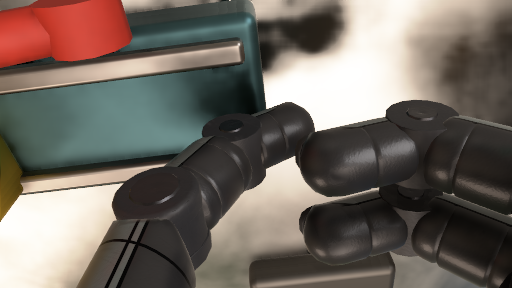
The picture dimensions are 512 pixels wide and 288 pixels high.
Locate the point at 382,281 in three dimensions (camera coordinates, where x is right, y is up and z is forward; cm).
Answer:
(6.8, -7.4, 19.7)

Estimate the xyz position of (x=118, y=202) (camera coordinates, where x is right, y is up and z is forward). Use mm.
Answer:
(-31, -13, 83)

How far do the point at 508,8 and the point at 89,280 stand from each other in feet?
0.532

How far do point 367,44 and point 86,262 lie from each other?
18.5 cm

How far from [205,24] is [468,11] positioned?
0.099m

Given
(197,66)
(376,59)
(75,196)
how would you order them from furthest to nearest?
1. (75,196)
2. (376,59)
3. (197,66)

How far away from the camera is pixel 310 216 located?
0.097 metres

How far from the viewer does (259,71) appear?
122mm

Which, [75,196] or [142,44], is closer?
[142,44]

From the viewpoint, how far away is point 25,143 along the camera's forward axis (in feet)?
0.432

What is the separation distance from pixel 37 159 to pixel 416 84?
152mm

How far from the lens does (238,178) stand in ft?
0.329

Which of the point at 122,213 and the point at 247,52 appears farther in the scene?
the point at 247,52

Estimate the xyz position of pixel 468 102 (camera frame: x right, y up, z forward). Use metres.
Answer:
(0.092, 0.018, 0.159)

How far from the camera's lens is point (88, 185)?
136 millimetres

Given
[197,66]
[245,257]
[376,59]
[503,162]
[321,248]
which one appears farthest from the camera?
[245,257]

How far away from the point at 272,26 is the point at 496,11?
84 mm

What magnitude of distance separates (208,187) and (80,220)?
0.127 metres

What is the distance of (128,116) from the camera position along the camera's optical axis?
0.418 feet

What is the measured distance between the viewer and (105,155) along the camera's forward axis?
136mm

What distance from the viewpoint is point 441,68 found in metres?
0.150

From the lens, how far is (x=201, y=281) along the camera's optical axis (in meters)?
0.219

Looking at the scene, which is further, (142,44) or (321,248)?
(142,44)
